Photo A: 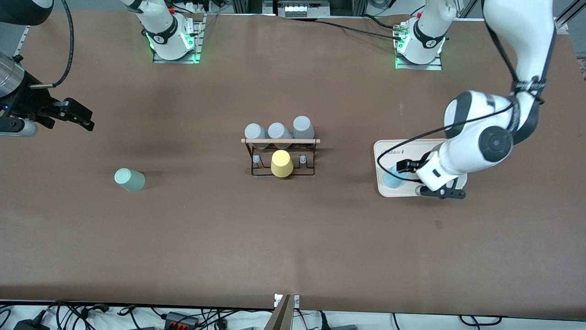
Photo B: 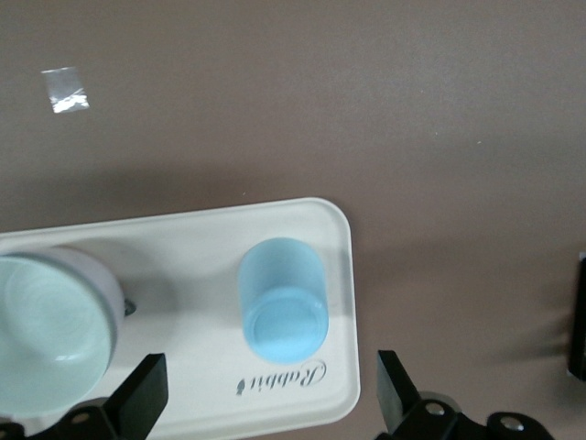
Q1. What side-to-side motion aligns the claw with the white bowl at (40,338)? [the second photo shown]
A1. 0.196m left

